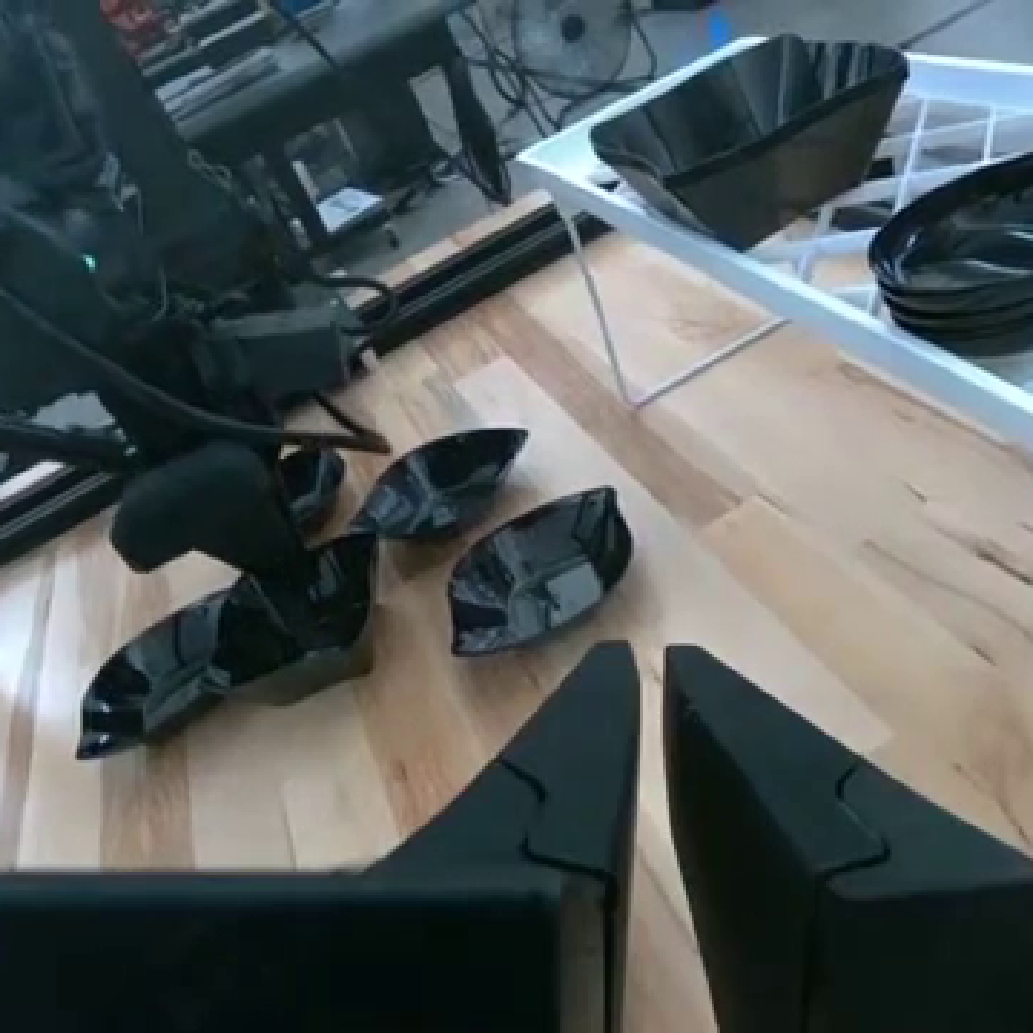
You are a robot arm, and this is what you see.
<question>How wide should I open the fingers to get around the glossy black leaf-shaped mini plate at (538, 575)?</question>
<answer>approximately 8.9 centimetres</answer>
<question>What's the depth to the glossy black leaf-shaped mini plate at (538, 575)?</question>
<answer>approximately 42.4 centimetres</answer>
